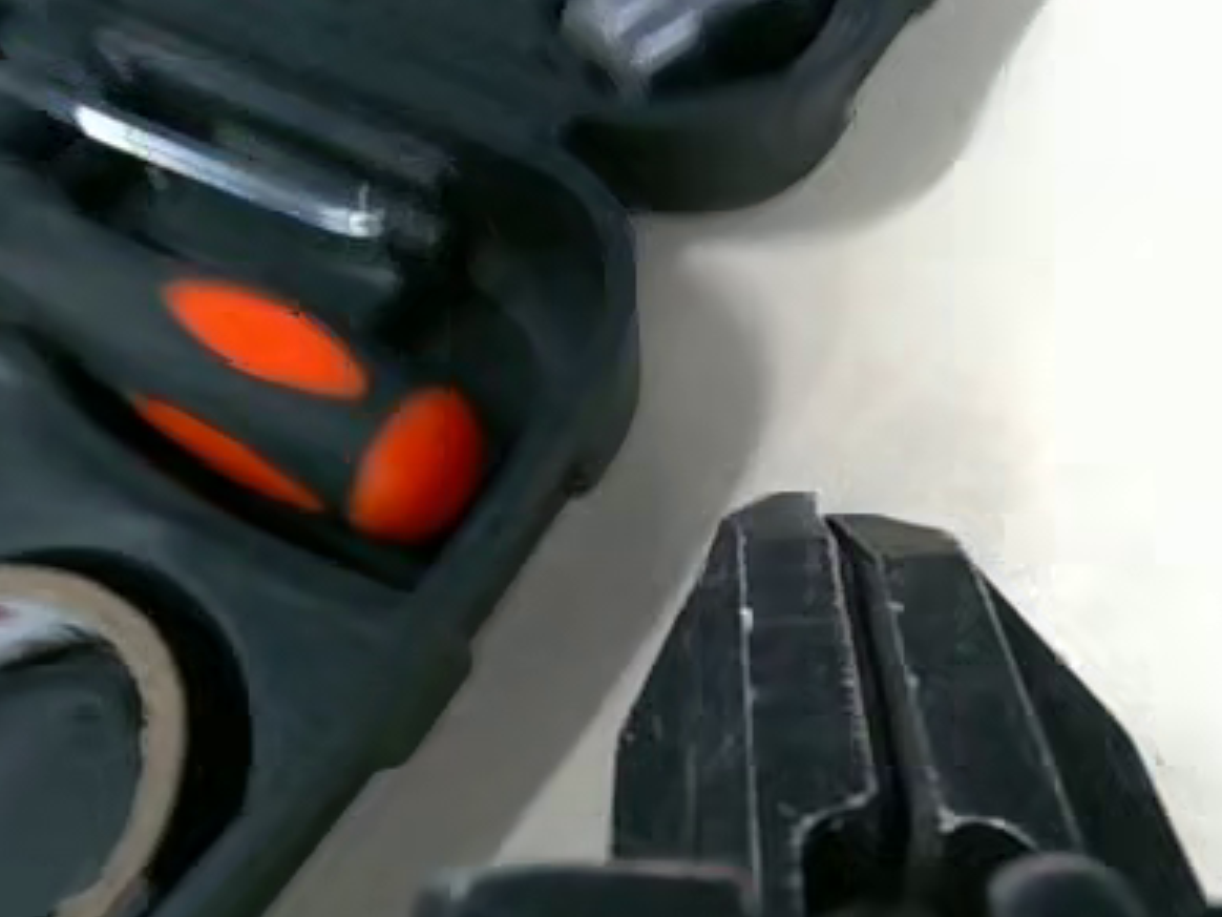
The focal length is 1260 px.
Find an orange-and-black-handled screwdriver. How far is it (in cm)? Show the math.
Location: (300, 411)
Edges: (158, 429), (236, 281)
Size in the image = √((236 − 158)² + (429 − 281)²) = 167 px
Physical size ≈ 2.3 cm
Distance = focal length × physical size ÷ size in the image = 1260 × 2.3 ÷ 167 = 17.4 cm
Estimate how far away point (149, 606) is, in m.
0.154
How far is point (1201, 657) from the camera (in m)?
0.155
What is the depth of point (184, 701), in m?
0.145
